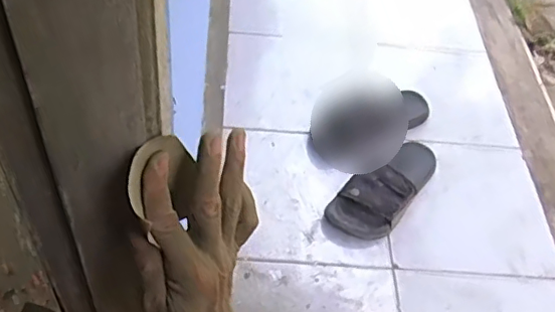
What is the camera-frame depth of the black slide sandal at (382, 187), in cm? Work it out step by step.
Edge pixels: (423, 144), (347, 234)
True size across the line of sight ≈ 20.5 cm
Size in the image = sqrt((423 - 347)^2 + (234 - 144)^2) = 118 px
Focal length ≈ 570 px
Depth = focal length * true size / size in the image = 570 * 20.5 / 118 = 99.0 cm
